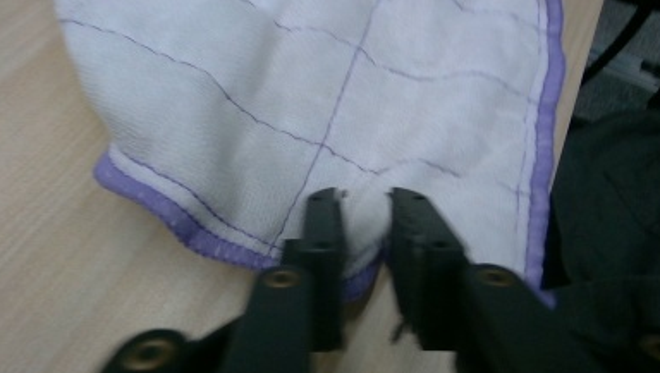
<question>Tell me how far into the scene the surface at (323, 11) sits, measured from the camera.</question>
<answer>6.5 in.</answer>
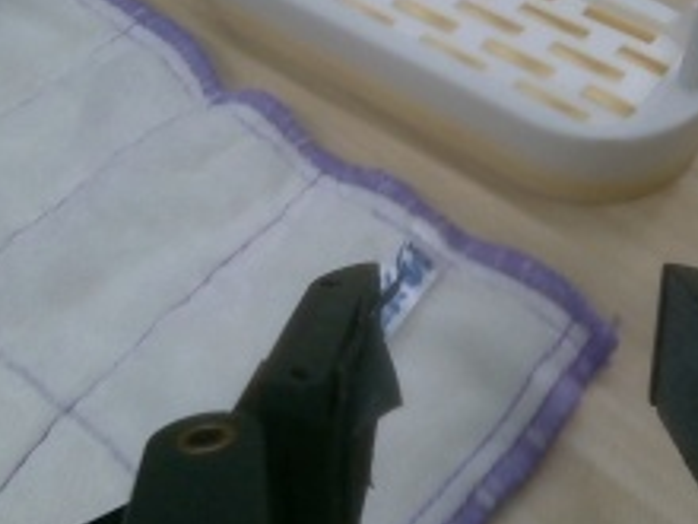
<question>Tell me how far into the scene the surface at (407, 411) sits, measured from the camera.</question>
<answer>6.0 in.</answer>
